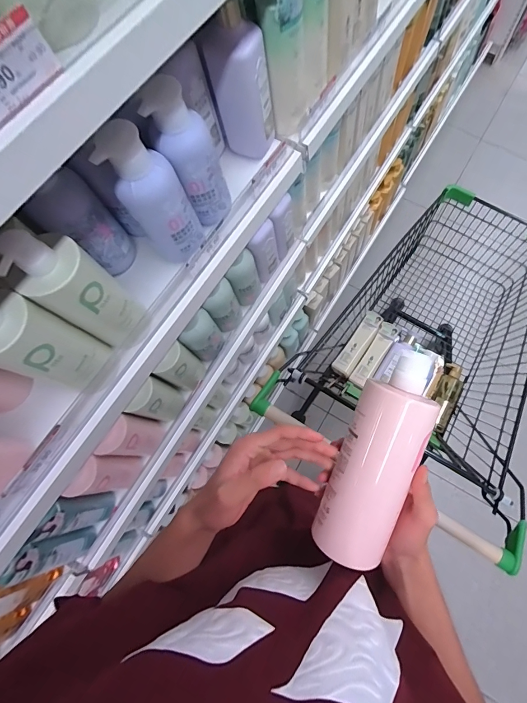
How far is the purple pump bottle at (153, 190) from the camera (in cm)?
47.7
